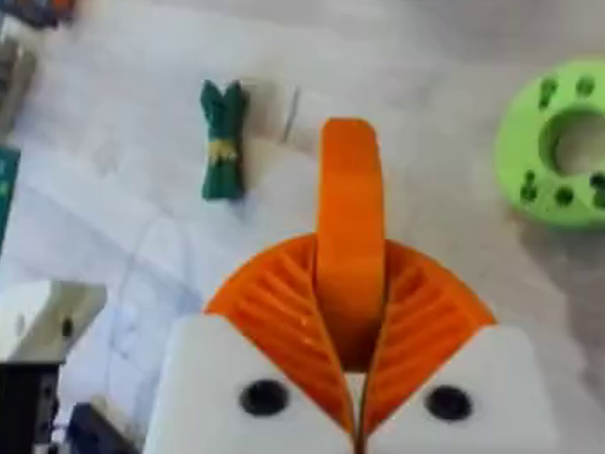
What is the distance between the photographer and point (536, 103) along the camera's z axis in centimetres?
32.8

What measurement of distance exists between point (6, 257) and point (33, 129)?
154mm

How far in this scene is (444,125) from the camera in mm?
387

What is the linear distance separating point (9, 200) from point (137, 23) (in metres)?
0.285

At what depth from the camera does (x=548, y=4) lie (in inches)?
13.91

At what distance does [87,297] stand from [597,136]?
0.922ft

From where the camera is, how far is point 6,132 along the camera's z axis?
32.14 inches

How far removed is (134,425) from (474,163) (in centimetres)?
37.1

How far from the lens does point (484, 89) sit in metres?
0.372

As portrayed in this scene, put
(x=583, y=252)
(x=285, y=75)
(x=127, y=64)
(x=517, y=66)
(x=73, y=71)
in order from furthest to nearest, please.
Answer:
(x=73, y=71)
(x=127, y=64)
(x=285, y=75)
(x=517, y=66)
(x=583, y=252)

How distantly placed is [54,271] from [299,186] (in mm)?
346

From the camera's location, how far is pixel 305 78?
1.563ft

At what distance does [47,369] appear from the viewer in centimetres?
38.0

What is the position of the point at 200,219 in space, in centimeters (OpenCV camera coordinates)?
(-8.4, -0.6, 53.6)

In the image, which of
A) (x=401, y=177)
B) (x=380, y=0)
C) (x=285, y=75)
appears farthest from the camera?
(x=285, y=75)

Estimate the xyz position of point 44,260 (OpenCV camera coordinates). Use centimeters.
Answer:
(-27.7, 3.7, 70.6)

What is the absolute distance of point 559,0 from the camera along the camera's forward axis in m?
0.349

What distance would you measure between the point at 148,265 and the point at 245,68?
0.638 feet

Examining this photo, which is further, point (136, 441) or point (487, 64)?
point (136, 441)

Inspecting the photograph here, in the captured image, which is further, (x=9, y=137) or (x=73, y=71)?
(x=9, y=137)

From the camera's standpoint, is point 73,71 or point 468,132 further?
point 73,71

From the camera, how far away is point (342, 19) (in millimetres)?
461

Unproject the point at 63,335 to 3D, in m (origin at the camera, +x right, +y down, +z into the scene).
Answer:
(-0.127, 0.058, 0.347)
